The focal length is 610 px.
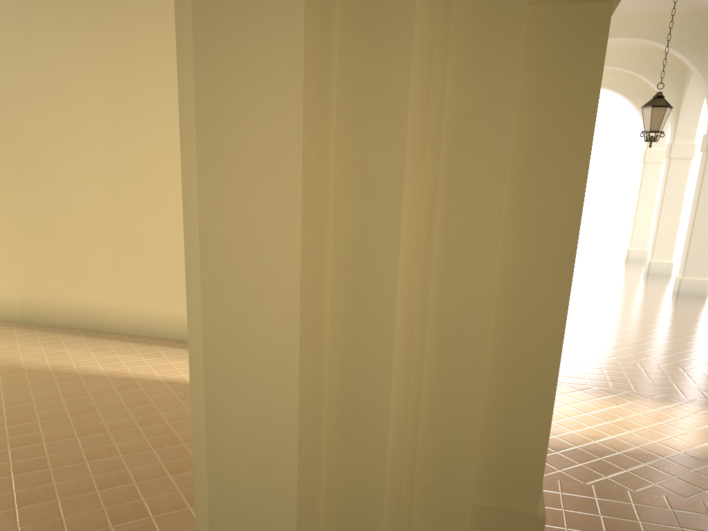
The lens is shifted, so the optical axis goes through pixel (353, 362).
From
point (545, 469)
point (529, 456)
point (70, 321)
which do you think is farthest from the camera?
point (70, 321)

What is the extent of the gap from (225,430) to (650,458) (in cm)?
533

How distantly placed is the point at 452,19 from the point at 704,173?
15385mm

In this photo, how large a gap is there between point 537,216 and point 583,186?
30cm

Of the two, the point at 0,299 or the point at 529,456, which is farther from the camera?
the point at 0,299

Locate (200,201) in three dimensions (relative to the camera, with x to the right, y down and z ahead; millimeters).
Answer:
(-493, -514, 1939)

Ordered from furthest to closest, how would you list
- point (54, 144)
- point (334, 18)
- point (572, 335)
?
point (572, 335) → point (54, 144) → point (334, 18)

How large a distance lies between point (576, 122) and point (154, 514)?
4052 millimetres

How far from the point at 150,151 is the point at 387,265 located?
7.92 m

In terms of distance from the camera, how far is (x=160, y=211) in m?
9.16

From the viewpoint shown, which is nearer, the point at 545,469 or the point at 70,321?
the point at 545,469

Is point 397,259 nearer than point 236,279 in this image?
No

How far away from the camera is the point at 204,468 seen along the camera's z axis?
265 cm

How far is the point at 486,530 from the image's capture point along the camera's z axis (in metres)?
4.28

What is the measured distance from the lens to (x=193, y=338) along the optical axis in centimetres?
248

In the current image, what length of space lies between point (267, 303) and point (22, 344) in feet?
27.9

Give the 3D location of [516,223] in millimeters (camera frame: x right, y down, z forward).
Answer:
(999, -850, 3716)

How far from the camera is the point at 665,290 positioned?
1658cm

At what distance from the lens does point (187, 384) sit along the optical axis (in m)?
7.71

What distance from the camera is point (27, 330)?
32.3ft

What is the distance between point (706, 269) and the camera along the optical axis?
51.4 ft

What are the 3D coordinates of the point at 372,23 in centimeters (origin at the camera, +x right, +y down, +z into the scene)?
(6, -112, 199)

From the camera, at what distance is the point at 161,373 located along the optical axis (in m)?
8.05
